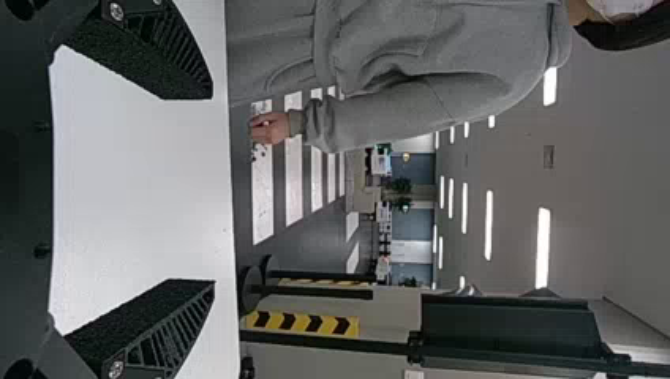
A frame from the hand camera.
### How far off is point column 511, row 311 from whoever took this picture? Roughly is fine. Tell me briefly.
Around 1.5 metres.

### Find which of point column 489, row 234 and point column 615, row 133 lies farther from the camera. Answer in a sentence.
I think point column 489, row 234.

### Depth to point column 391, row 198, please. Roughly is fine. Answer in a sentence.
That's 9.1 metres.

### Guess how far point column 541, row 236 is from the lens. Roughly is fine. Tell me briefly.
3.9 metres or so.

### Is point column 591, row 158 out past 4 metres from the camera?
No

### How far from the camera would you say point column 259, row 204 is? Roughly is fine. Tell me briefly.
Somewhere near 2.7 metres.

